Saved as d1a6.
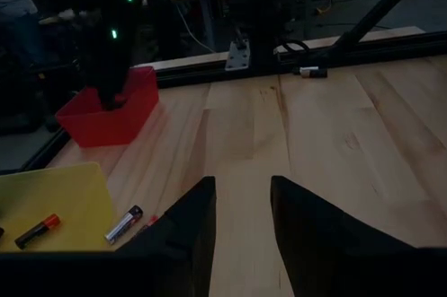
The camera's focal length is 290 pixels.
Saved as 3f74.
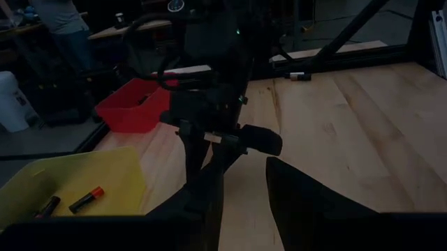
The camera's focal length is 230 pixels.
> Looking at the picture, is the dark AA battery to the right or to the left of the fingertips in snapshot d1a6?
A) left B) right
A)
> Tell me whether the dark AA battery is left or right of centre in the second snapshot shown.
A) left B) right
A)
